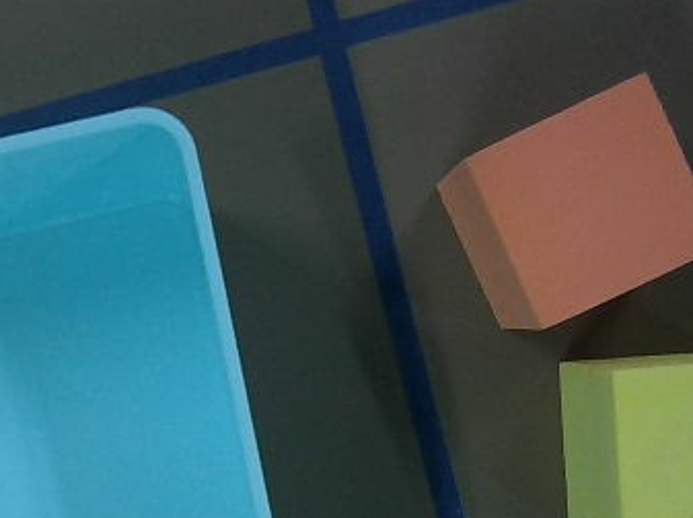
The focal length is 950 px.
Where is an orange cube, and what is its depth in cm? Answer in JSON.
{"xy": [578, 202], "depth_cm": 30.3}
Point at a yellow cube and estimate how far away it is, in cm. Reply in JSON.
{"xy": [689, 459], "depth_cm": 30.5}
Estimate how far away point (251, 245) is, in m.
0.364
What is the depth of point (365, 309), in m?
0.363
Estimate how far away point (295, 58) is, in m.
0.360
